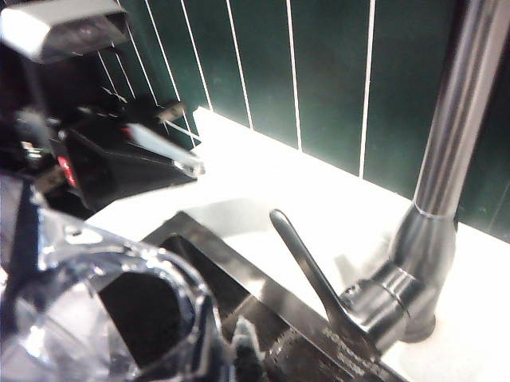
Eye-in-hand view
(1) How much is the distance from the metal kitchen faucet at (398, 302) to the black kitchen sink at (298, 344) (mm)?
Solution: 112mm
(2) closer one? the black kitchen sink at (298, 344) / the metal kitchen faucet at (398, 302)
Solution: The metal kitchen faucet
